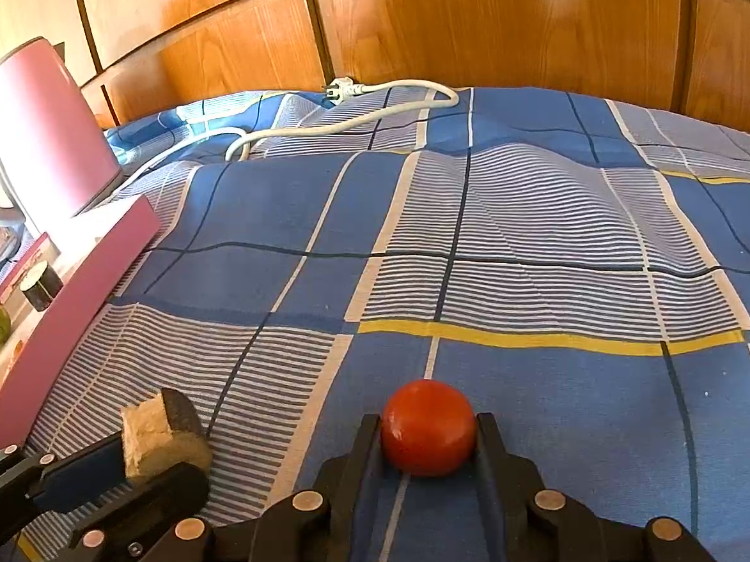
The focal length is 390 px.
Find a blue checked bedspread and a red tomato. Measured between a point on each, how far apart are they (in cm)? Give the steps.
Blue checked bedspread: pixel (682, 315), depth ~ 14.2 cm
Red tomato: pixel (429, 427), depth ~ 10.5 cm
Offset across the image ~ 11.2 cm
Depth offset = 14.2 - 10.5 = 3.7 cm
Distance = sqrt(offset across the image**2 + depth offset**2) = sqrt(11.2**2 + 3.7**2) = 11.8 cm
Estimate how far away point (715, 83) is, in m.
0.28
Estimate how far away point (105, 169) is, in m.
0.31
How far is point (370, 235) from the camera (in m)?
0.20
